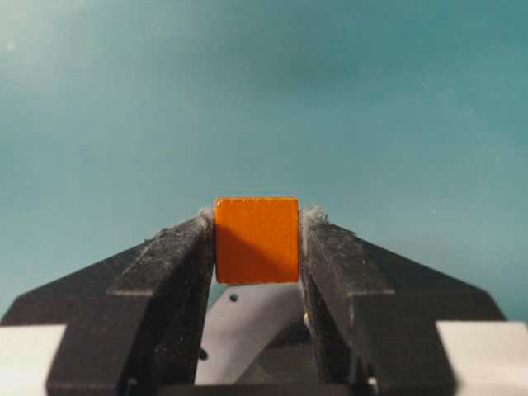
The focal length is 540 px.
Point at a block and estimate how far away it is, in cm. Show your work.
Position in the image: (256, 239)
Edge pixels: (255, 197), (257, 283)
Apparent size = √((257 − 255)² + (283 − 197)²) = 86 px
Physical size ≈ 2.5 cm
Depth = focal length × physical size ÷ apparent size = 540 × 2.5 ÷ 86 = 15.7 cm
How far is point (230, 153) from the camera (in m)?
0.324
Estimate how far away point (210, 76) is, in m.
0.326
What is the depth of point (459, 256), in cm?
31.1
